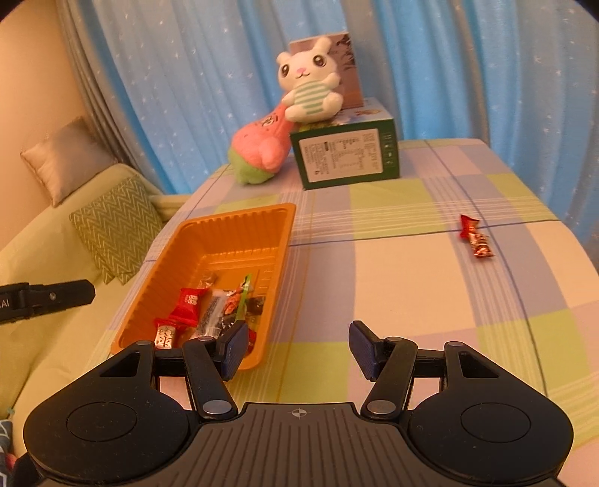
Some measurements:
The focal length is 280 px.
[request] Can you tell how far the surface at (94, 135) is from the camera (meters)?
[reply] Around 1.175 m
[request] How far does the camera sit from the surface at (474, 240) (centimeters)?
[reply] Around 34.2 cm
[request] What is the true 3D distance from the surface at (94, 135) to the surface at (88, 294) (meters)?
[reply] Around 1.601 m
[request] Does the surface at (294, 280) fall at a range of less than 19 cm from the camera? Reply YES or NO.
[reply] NO
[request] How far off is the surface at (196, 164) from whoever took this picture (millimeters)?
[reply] Around 1239 mm
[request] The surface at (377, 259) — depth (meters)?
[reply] Around 0.385 m
